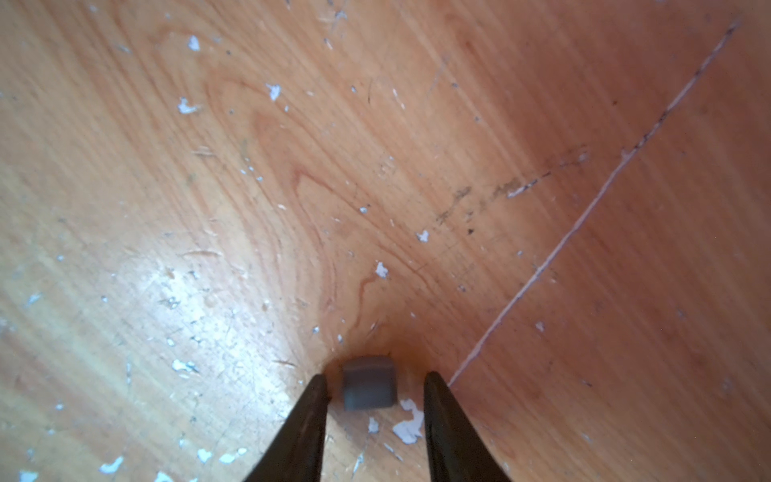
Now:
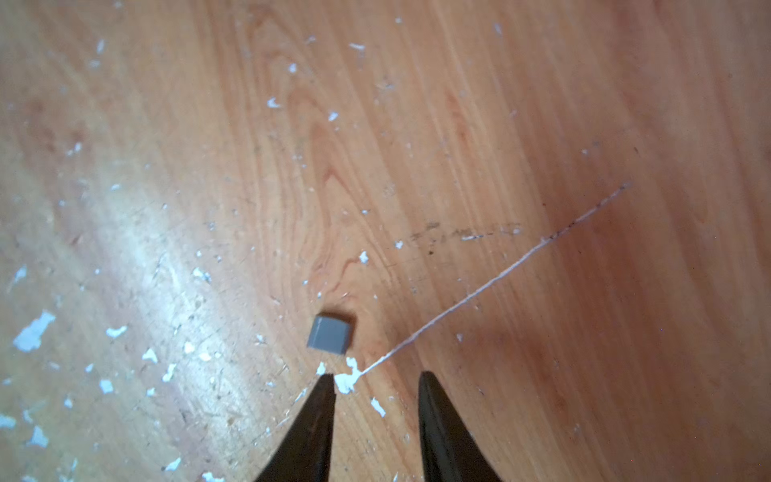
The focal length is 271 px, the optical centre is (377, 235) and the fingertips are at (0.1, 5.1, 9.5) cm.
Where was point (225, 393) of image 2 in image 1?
out of view
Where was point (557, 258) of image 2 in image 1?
[651, 173]
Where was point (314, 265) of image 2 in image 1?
[320, 304]
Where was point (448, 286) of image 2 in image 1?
[507, 267]
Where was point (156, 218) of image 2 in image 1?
[101, 317]
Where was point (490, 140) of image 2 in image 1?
[512, 36]
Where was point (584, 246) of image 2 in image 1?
[689, 140]
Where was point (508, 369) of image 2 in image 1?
[615, 343]
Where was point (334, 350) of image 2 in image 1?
[382, 399]
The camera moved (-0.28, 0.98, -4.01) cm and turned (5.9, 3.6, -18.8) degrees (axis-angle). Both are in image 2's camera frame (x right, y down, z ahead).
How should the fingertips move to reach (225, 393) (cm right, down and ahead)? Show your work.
In image 1: out of view, so can't triangulate
Depth ≈ 13.0 cm
Right of the camera ≈ -7.3 cm
Down from the camera ≈ 7.1 cm
Offset = (right, down, depth) - fingertips = (-7.3, 7.1, 13.0) - (0.1, 5.1, 9.5) = (-7.4, 2.0, 3.5) cm
Would closing now pinch that exact spot? no
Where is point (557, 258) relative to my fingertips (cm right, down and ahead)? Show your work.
In image 1: (651, 173)
Lens distortion: small
Corrected for the turn = (651, 173) rotated by (-5.9, -3.6, 18.8) degrees = (619, 287)
Shift in x = 619 - 557 = 62 px
Pixels from centre = 619 - 377 = 242 px
Depth = (focal length · move right - pixels from centre · move ahead) / shift = (271 · (-0.28) - 242 · (-4.01)) / 62 = (-75.88 - (-970.42)) / 62 = 894.54 / 62 = 14.4 cm
Right of the camera = (x - centre x) · depth / focal length = (557 - 377) · 14.4 / 271 = 9.6 cm
Down from the camera = (y - centre y) · depth / focal length = (258 - 235) · 14.4 / 271 = 1.2 cm
Offset = (right, down, depth) - fingertips = (9.6, 1.2, 14.4) - (0.1, 5.1, 9.5) = (9.5, -3.9, 4.9) cm
Would closing now pinch that exact spot? no
